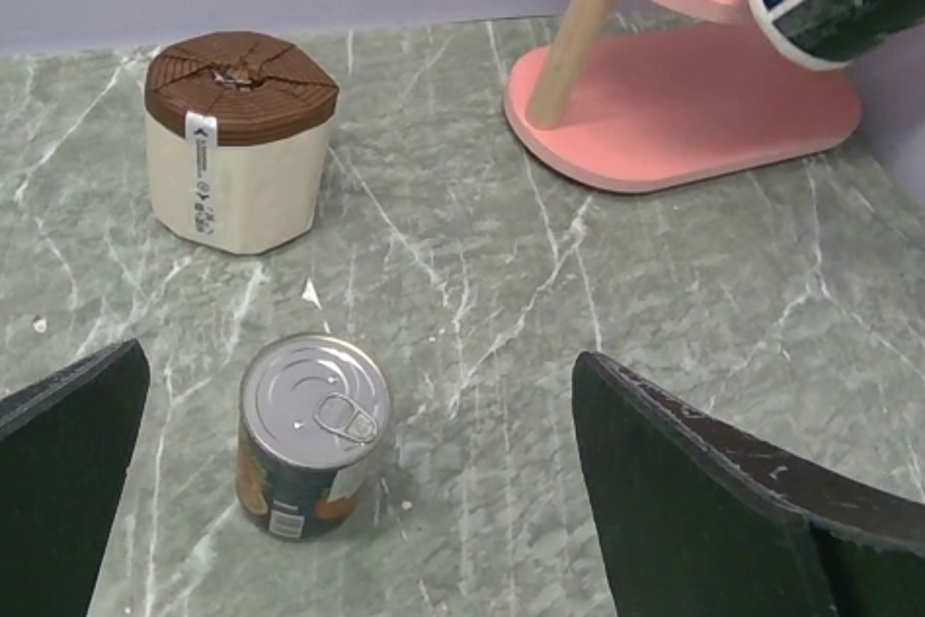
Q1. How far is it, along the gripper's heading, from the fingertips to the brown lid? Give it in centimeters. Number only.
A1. 32.8

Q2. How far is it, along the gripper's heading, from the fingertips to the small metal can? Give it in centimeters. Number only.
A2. 10.4

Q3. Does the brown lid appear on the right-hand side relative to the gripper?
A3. No

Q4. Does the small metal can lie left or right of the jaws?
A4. left

